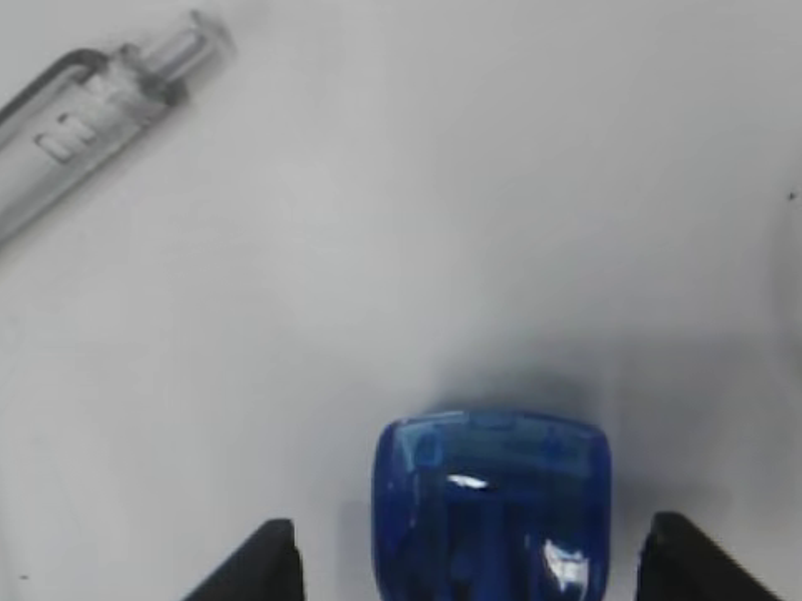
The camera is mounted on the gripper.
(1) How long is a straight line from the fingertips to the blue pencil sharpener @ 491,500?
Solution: 0.007 meters.
